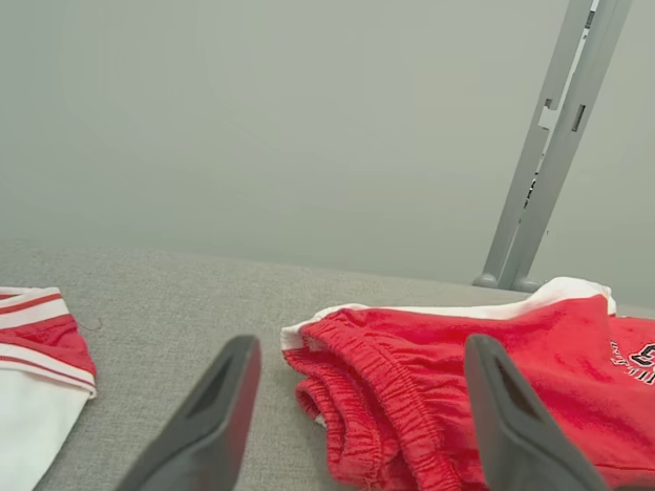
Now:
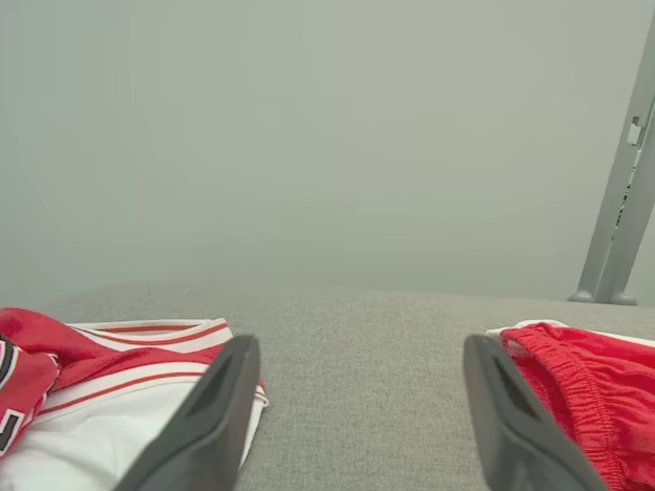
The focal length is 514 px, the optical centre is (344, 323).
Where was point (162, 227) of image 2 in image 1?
[33, 177]
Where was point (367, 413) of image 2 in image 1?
hidden
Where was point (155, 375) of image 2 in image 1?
out of view
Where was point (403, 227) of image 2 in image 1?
[307, 196]
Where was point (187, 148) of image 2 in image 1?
[62, 87]
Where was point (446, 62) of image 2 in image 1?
[358, 19]
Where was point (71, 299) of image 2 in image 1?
out of view
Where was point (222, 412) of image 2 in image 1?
on the gripper
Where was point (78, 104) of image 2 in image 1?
out of view
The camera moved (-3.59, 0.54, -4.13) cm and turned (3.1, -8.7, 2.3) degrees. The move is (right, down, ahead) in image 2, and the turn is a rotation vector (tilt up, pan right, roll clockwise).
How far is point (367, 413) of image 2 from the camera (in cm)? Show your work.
Match in image 1: hidden, so can't triangulate
Depth ~ 31.1 cm
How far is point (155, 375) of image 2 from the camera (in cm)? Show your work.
Match in image 1: out of view, so can't triangulate
Depth ~ 28.3 cm
